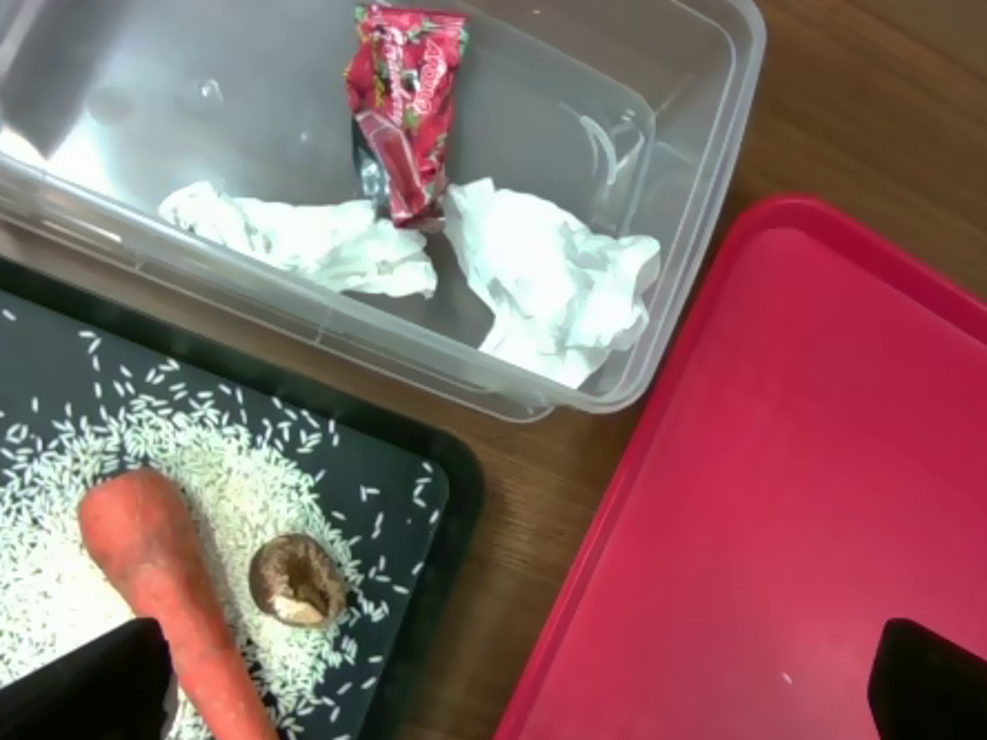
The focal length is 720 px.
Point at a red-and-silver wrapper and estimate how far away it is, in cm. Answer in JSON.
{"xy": [407, 101], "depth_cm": 34.3}
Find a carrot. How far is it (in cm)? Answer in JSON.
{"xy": [172, 587], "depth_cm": 28.1}
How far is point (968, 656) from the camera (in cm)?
7.9
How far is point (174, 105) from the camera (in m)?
0.33
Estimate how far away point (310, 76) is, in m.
0.35
